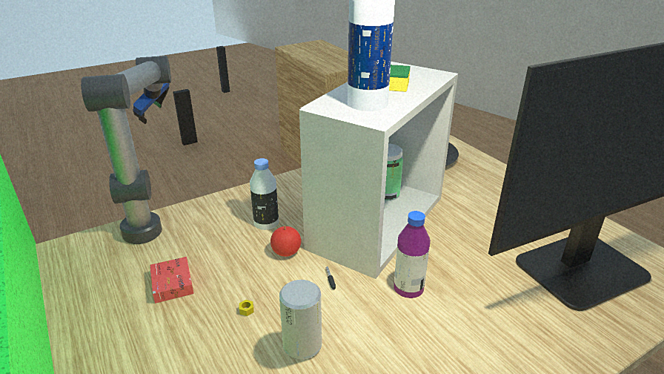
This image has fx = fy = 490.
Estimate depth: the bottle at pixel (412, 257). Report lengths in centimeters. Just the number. 87.6
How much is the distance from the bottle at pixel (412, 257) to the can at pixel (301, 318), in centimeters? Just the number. 24.0
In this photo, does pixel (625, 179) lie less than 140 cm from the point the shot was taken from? yes
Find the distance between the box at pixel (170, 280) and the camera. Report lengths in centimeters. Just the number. 93.5
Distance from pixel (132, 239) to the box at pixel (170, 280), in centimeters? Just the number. 18.6
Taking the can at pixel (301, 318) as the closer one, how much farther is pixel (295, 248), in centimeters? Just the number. 25.5
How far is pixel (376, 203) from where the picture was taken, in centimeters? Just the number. 88.4
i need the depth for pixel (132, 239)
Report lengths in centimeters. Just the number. 105.7
